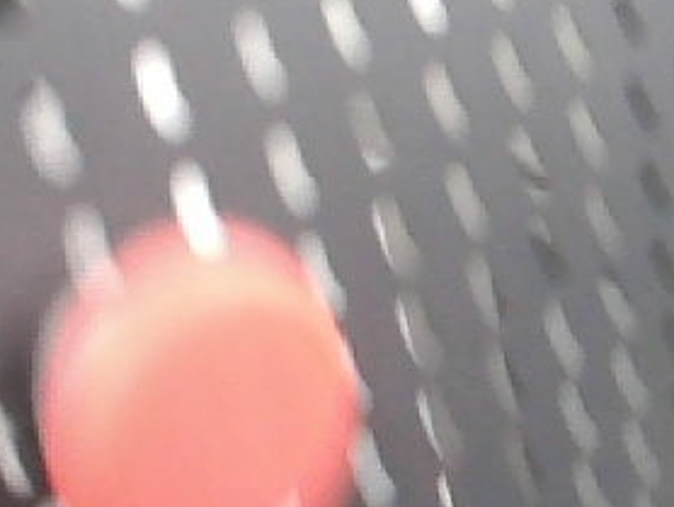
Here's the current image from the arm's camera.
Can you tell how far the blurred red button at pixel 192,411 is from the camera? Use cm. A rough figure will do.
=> 14 centimeters
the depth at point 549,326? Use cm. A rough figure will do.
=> 21 centimeters
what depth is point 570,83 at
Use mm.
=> 205 millimeters
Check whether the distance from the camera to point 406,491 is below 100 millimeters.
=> No
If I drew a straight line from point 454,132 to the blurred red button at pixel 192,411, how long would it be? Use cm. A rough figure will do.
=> 7 centimeters
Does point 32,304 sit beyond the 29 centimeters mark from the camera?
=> No
